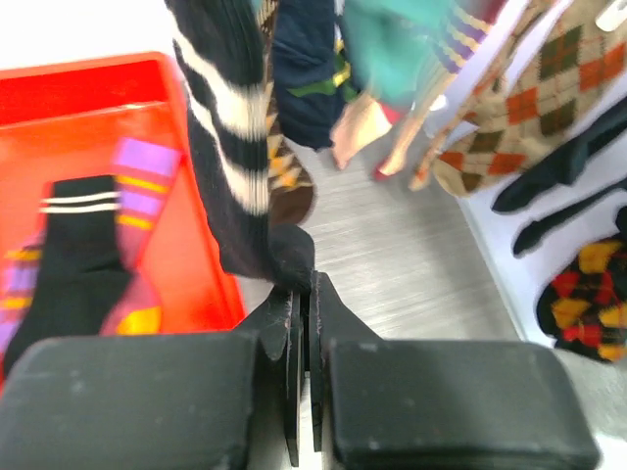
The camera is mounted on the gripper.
Input: How far away does the surface at column 87, row 48 sit from the point where this was shot (mm)? A rough figure will do.
Output: Approx. 481 mm.
Input: i need the depth for the surface at column 322, row 193
I need it in mm. A rough figure will do.
Output: Approx. 542 mm.
Input: How far apart are the surface at column 203, row 271 and the surface at column 410, row 349 in real space, point to point (mm)? A rough figure will do.
Output: Approx. 457 mm.
